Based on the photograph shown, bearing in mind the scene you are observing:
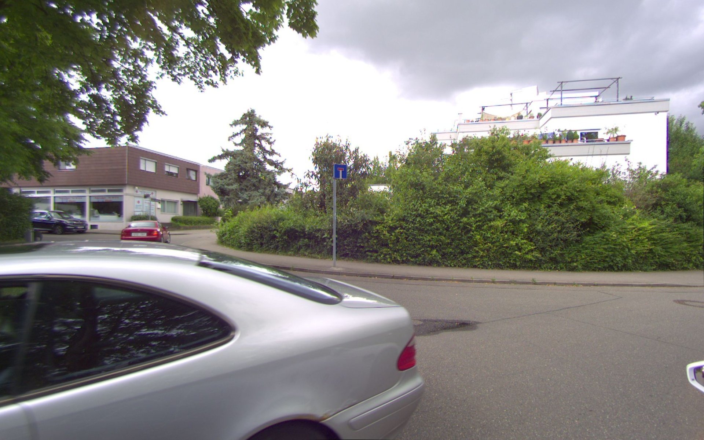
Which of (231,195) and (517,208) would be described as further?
(231,195)

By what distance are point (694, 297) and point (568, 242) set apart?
13.4ft

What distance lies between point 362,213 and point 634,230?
890 centimetres

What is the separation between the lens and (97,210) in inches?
1263

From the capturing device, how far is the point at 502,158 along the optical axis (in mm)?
12070

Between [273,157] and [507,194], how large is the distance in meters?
16.1

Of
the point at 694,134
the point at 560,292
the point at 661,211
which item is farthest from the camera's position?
the point at 694,134

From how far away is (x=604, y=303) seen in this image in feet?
22.8

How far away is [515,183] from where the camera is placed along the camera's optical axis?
1137 cm

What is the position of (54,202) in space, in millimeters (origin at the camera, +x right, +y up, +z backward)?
(-27251, 1741, -32803)

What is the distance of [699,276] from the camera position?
10.4m

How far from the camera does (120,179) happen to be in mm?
30657

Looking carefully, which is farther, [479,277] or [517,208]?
[517,208]

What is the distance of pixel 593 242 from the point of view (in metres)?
11.5

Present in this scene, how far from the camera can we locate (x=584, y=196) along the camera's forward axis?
11727 millimetres

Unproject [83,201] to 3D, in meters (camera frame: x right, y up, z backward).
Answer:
(-26.89, 2.03, -35.77)

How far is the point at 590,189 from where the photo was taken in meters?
12.4

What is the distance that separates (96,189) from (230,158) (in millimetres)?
24451

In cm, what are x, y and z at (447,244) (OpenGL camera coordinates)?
(292, -65, -1138)

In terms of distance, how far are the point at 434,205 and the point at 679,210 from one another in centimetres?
873

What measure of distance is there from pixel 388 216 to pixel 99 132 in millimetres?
8827

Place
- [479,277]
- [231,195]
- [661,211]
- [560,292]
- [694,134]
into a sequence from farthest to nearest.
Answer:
1. [694,134]
2. [231,195]
3. [661,211]
4. [479,277]
5. [560,292]

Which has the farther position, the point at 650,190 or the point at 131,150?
the point at 131,150
